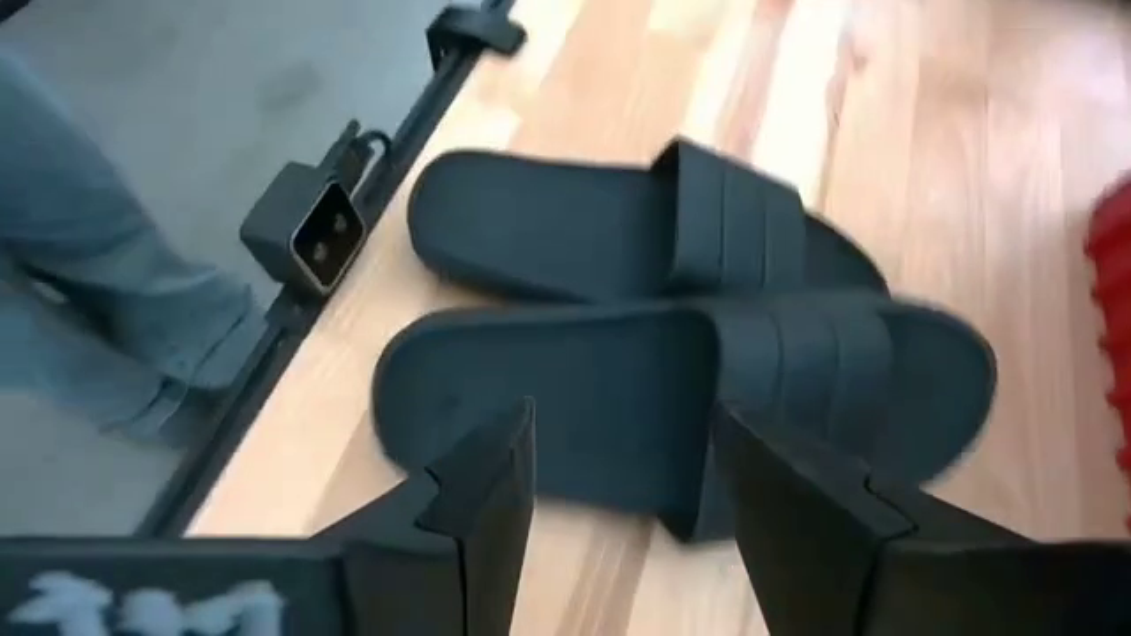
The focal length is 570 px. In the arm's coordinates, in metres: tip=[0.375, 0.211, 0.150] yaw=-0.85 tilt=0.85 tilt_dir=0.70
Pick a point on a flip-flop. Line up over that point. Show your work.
Flip-flop: at (536, 228)
Going straight down, the gripper lands at: (584, 532)
Gap right in the picture ≈ -0.025 m
Gap up in the picture ≈ 0.139 m
Picture right, in the arm's axes = (cos(yaw), sin(yaw)) = (cos(-0.85), sin(-0.85)) = (0.660, -0.751)
Picture up, in the arm's axes = (-sin(yaw), cos(yaw)) = (0.751, 0.660)
Move = gap right * picture right + gap up * picture up = -0.025 * (0.660, -0.751) + 0.139 * (0.751, 0.660) = (0.088, 0.111) m
Goal = tip + move = (0.375, 0.211) + (0.088, 0.111) = (0.463, 0.322) m
Length of the move = sqrt(0.088^2 + 0.111^2) = 0.142 m
Lined up to begin with (within 0.02 m)? 0.142 >= 0.02, so no
